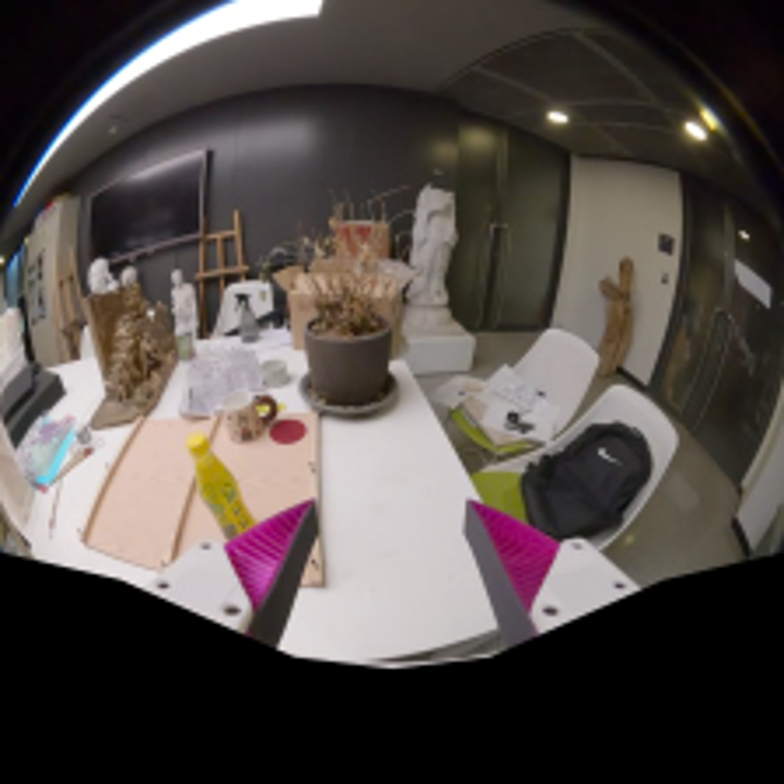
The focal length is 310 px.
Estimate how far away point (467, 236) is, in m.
2.935
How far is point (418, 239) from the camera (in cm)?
226.3
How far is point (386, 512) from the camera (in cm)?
53.3
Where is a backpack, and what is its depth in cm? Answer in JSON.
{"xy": [586, 488], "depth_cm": 75.6}
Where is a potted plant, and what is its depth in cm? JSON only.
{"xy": [348, 348], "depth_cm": 68.7}
